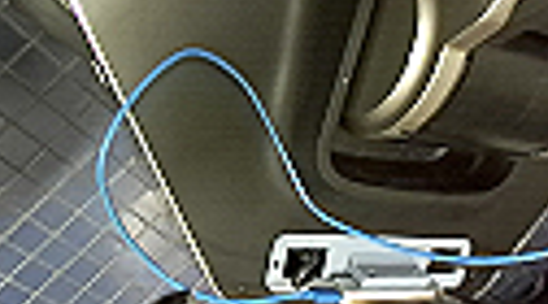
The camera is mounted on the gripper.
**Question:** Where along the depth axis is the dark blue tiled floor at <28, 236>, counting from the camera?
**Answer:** 22.7 in from the camera.

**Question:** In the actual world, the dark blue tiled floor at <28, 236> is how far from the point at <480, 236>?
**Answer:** Looks like 24.4 in.

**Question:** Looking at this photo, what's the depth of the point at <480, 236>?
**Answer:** Around 16.4 in.

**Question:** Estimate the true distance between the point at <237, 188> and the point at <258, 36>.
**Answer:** Approximately 4.5 in.

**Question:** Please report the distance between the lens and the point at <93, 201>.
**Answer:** 23.6 in or so.

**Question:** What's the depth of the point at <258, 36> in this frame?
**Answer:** That's 11.0 in.

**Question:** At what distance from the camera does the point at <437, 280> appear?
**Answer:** Close to 15.8 in.

